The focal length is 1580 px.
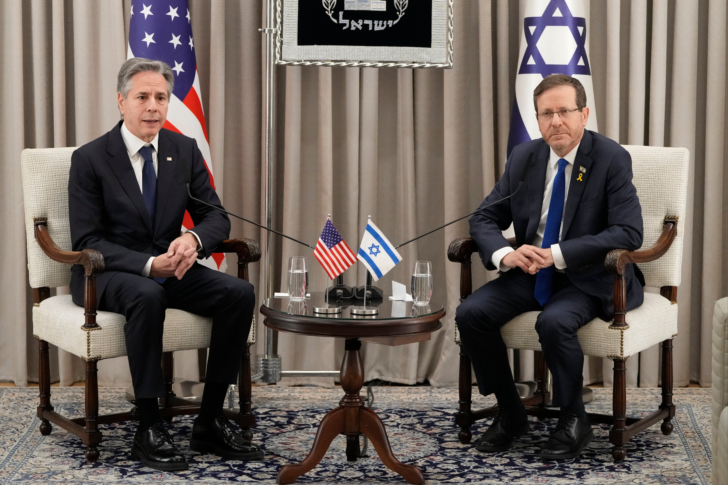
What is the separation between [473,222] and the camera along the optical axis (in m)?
6.31

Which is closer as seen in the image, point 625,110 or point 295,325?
point 295,325

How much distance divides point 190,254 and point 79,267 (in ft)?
1.44

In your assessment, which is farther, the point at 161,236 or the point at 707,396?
the point at 707,396

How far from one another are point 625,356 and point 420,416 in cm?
150

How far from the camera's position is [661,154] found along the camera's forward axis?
6.36 metres

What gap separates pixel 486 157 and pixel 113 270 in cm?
258

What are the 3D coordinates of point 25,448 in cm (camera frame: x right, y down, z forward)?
(-126, 77, 586)

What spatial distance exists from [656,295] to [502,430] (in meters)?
1.00

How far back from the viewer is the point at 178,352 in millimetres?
7855

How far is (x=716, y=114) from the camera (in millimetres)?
7672

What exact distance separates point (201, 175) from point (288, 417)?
1138mm

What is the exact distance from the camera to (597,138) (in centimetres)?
611

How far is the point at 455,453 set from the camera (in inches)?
230

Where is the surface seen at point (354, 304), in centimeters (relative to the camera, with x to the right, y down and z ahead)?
(-3, 21, 533)

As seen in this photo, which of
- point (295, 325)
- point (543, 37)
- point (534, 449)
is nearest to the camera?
point (295, 325)

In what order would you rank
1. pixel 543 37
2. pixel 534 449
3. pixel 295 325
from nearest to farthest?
pixel 295 325 < pixel 534 449 < pixel 543 37

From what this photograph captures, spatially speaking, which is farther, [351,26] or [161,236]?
[351,26]

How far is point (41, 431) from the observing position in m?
6.18

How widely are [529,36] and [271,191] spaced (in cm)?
141

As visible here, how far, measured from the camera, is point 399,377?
8.06 meters

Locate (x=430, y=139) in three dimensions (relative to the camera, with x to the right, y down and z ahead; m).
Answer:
(0.34, -0.52, 8.04)

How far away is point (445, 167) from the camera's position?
781 cm
